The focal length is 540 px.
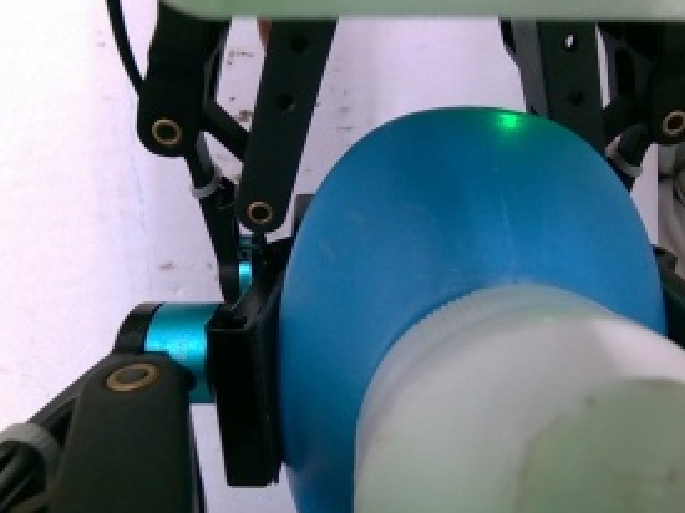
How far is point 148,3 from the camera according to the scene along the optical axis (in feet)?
1.009

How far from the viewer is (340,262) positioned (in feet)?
0.279

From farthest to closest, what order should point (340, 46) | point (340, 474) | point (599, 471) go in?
point (340, 46)
point (340, 474)
point (599, 471)

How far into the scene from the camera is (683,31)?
100 millimetres

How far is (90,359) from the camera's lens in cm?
32.1

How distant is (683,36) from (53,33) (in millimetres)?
313

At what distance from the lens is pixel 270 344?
89 millimetres

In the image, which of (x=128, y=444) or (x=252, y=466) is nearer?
(x=128, y=444)

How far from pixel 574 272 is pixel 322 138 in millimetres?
244

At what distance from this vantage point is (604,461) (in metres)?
0.051

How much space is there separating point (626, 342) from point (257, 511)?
314mm

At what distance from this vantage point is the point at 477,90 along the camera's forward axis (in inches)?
11.91

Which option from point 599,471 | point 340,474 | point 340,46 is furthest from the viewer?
point 340,46

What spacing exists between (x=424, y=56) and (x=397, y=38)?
0.71 inches

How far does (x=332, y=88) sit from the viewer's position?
305 millimetres

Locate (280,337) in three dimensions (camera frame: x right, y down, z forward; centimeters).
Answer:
(-1.0, 1.3, 9.1)

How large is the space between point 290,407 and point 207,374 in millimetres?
14

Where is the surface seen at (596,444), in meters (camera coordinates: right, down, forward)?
(0.025, 0.019, 0.050)

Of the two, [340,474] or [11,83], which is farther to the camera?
[11,83]

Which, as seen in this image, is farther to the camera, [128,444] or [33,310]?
[33,310]

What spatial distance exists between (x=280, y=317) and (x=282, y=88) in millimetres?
46

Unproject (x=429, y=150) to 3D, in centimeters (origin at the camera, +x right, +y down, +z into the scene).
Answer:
(1.4, -1.7, 8.5)

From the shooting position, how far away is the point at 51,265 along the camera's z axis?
12.52 inches
